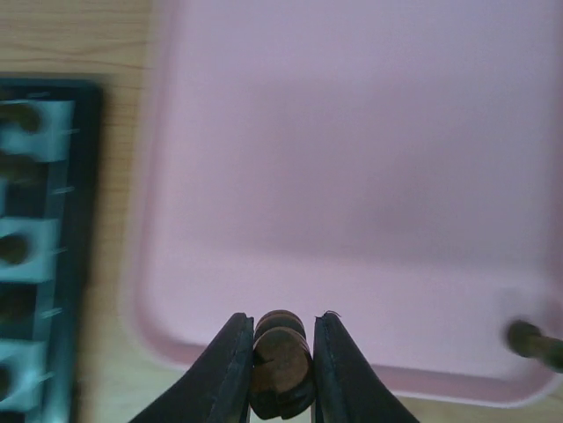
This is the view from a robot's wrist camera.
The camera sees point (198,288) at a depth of 19 cm.
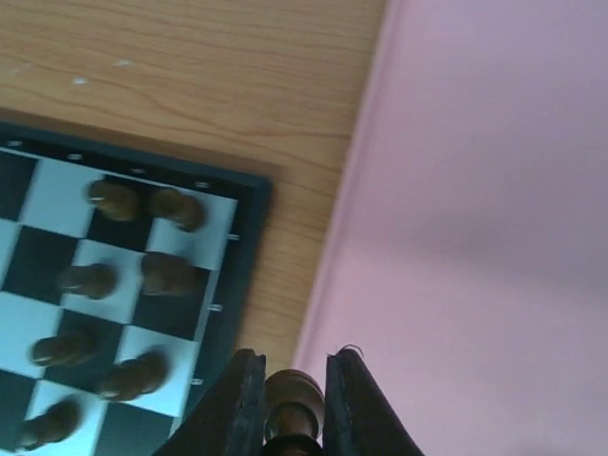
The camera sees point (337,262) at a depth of 22 cm.
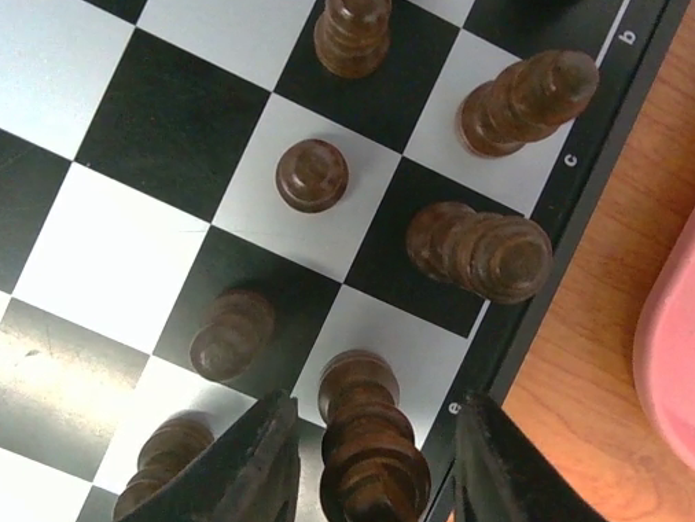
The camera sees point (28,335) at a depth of 12 cm.
